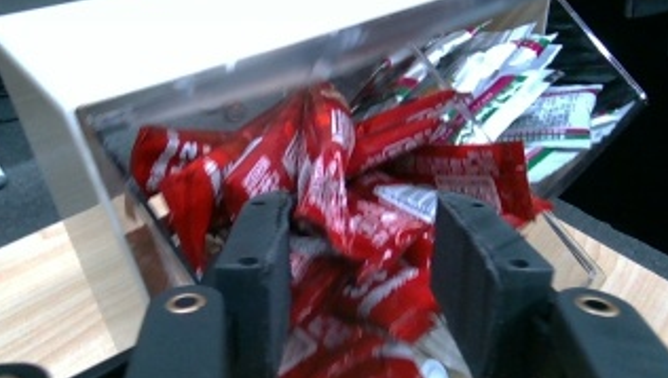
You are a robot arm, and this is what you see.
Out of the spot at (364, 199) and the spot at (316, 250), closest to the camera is the spot at (316, 250).
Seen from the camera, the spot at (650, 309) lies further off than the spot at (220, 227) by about 12 inches.
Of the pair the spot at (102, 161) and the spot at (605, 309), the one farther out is the spot at (102, 161).
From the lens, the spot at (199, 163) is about 5 inches away.
